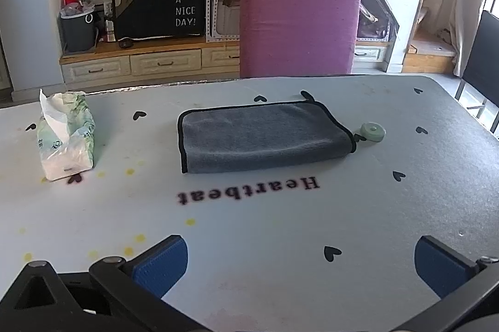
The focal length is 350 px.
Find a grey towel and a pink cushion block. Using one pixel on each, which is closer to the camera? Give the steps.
Grey towel: pixel (269, 135), depth ≈ 62.9 cm
Pink cushion block: pixel (297, 25), depth ≈ 202.1 cm
Comparison: 62.9 < 202.1
Closer: grey towel
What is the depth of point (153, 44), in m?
2.09
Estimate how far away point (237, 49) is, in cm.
226.3
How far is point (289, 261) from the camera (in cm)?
44.4
